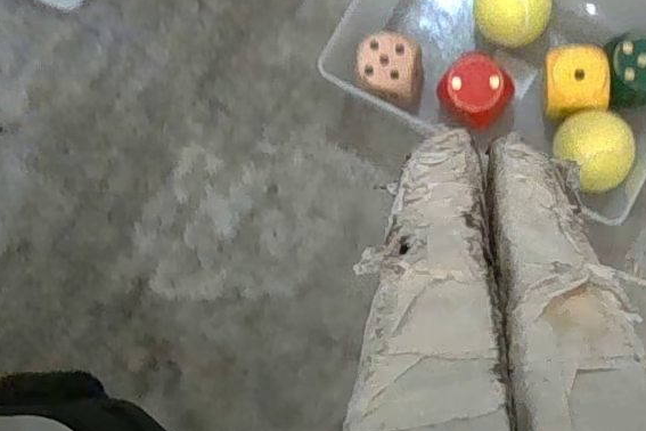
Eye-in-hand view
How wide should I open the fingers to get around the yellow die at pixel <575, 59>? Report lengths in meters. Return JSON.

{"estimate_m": 0.049}

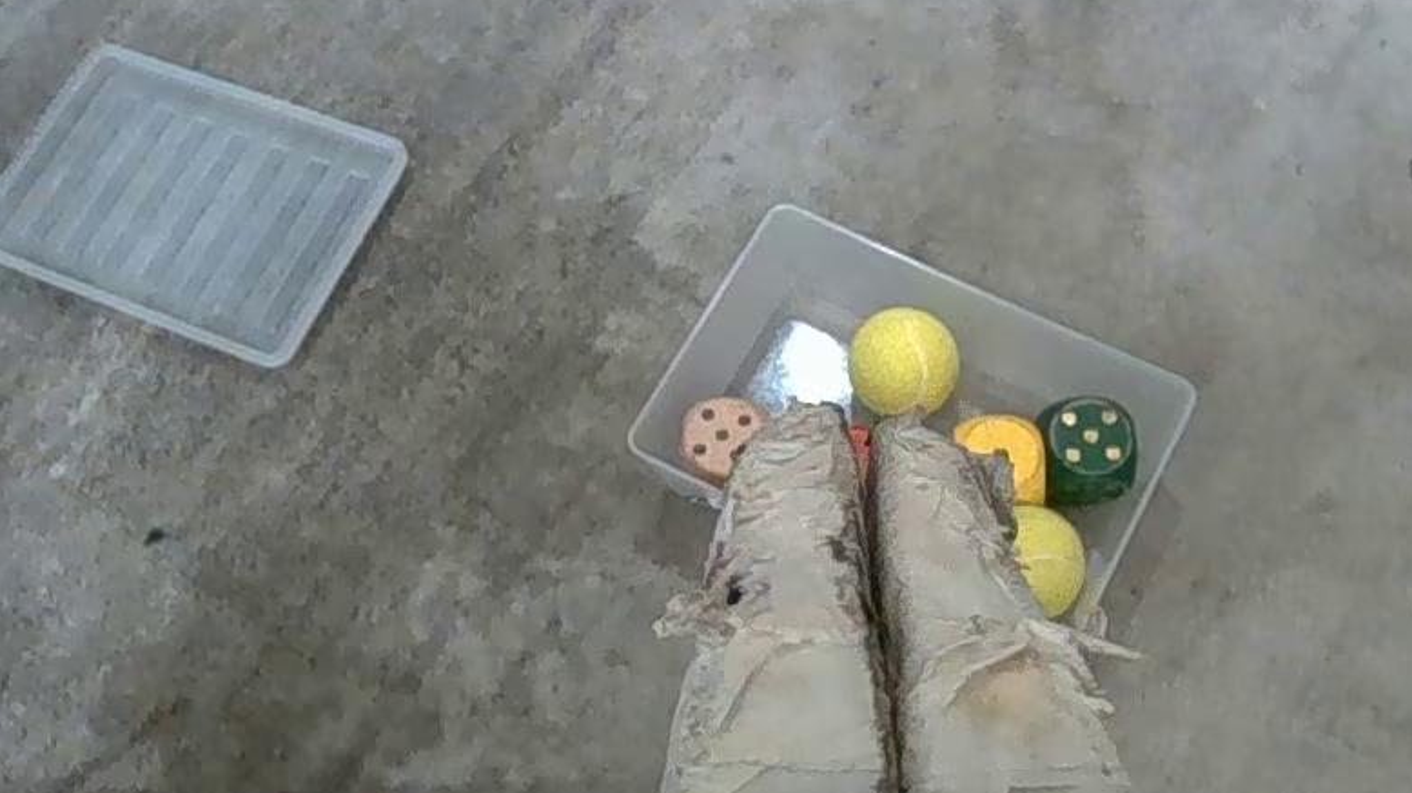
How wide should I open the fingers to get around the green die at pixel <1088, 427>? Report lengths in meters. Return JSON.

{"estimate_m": 0.049}

